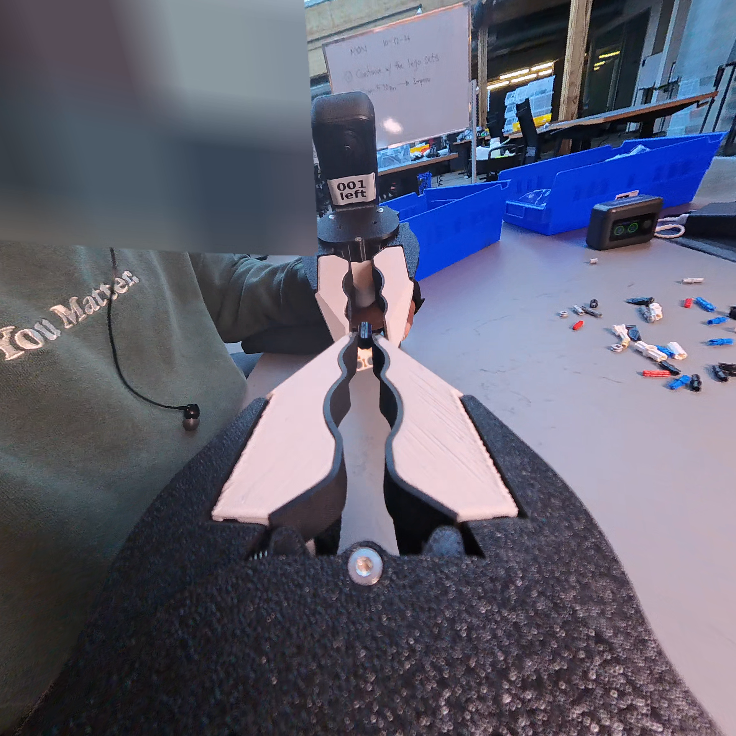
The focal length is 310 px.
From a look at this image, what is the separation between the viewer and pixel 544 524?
0.062 m

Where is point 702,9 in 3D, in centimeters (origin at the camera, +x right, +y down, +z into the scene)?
(398.3, -427.5, 367.7)

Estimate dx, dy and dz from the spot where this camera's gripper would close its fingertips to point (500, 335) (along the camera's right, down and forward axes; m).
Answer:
(0.144, -0.021, 0.182)

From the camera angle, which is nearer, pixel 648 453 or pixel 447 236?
pixel 648 453

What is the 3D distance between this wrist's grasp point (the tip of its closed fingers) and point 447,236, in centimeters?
43.5

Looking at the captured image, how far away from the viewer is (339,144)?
0.726 ft

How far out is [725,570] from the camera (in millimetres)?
140

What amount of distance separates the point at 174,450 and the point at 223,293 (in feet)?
0.811

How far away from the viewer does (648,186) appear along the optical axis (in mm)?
538

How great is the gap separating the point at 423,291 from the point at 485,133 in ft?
15.901

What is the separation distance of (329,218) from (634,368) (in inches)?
11.31

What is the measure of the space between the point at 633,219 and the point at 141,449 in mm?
639

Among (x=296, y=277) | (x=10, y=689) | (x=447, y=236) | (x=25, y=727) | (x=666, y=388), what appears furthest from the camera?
(x=447, y=236)

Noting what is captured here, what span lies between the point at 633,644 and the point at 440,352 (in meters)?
0.294

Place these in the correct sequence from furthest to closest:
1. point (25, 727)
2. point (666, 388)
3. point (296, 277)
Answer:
point (296, 277), point (666, 388), point (25, 727)

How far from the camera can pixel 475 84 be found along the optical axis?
201.1 centimetres

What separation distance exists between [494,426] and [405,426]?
25mm

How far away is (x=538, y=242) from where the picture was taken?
557 millimetres

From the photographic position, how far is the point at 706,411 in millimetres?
207

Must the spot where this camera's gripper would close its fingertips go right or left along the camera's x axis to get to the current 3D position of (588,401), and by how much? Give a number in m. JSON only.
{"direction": "right", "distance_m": 0.168}

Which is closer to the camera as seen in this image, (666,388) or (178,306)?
(666,388)

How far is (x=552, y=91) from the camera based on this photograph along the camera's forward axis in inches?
165.54

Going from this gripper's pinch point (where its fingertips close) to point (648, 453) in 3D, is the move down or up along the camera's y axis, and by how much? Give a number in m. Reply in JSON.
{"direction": "down", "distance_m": 0.068}

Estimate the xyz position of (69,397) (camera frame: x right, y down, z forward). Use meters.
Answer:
(-0.185, 0.018, 0.192)

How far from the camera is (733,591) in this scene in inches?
5.24

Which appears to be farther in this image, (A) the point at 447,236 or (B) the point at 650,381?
(A) the point at 447,236

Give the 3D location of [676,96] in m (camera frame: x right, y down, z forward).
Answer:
(4.143, -3.644, 4.143)
